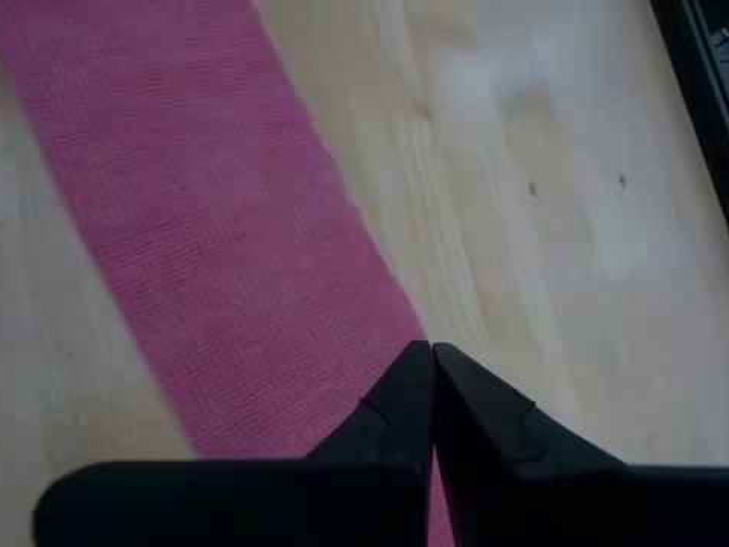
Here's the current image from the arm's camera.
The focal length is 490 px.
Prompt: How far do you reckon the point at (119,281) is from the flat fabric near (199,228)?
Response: roughly 34 mm

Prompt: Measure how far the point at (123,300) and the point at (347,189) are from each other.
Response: roughly 101 mm

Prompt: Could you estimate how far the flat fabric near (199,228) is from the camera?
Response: roughly 192 mm

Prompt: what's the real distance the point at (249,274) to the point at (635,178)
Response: roughly 242 mm

